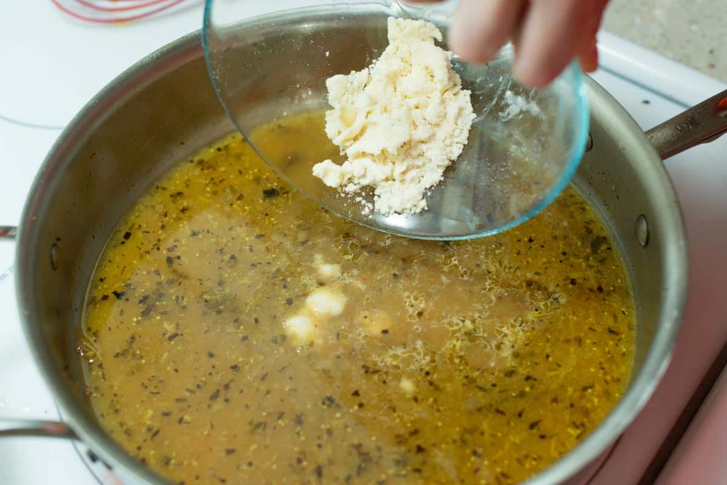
### The crumbly dough clump — how wide is it in reality?
roughly 5.4cm

